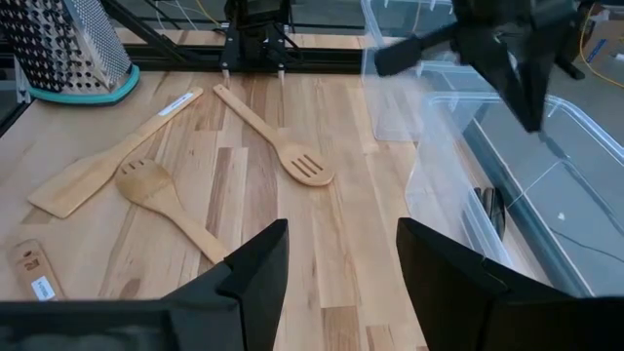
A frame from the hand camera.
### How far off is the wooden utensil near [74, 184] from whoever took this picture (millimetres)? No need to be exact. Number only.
408

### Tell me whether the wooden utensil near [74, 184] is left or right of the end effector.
left

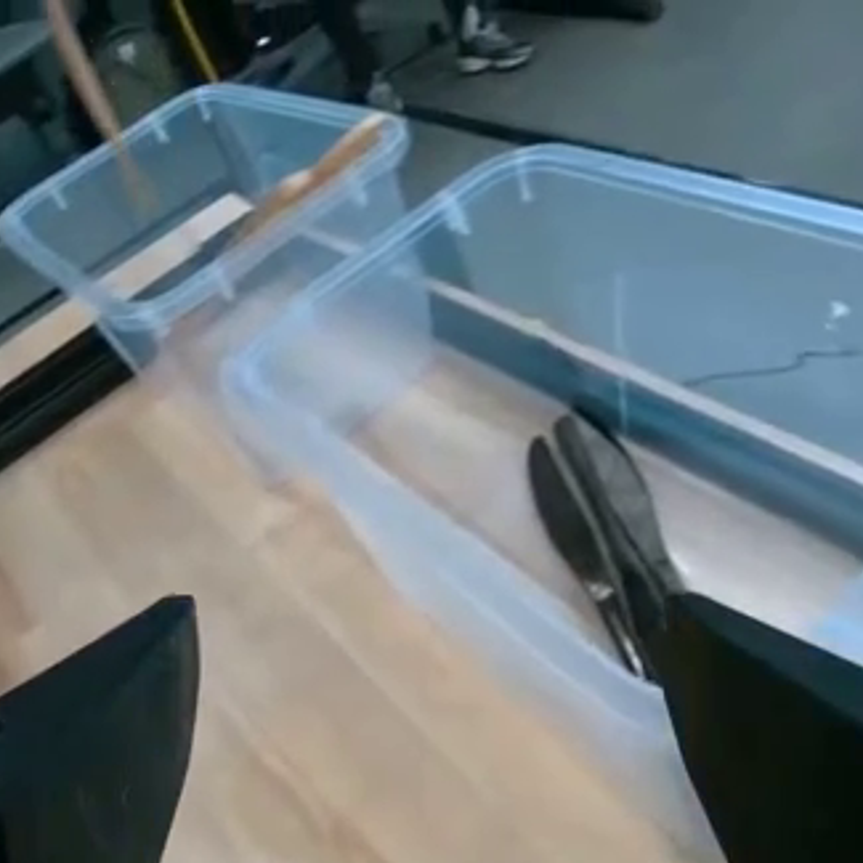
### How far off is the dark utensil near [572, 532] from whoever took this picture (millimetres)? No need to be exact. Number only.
425

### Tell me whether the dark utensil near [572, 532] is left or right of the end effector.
right

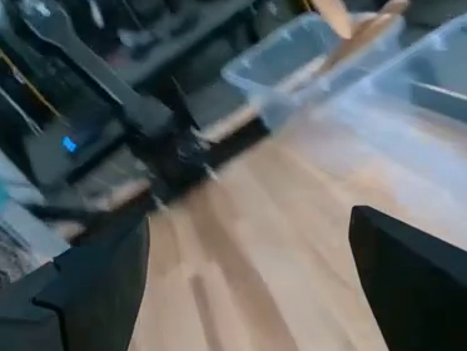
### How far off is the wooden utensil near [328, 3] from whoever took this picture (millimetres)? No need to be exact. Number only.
448

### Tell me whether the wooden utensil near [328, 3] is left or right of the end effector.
right

